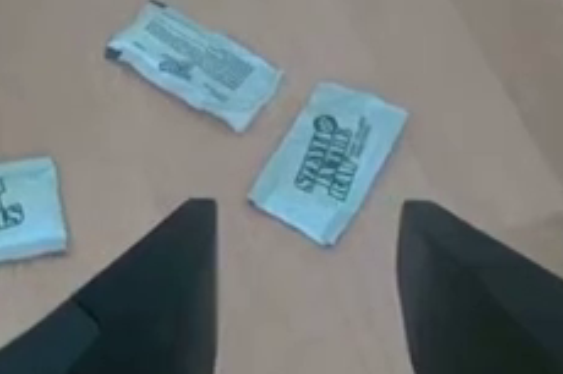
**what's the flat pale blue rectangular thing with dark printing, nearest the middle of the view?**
a small sealed packet

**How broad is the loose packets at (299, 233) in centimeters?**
roughly 3.4 cm

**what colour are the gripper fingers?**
They're a dark grey, close to black.

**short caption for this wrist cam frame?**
Small packets between open gripper fingers

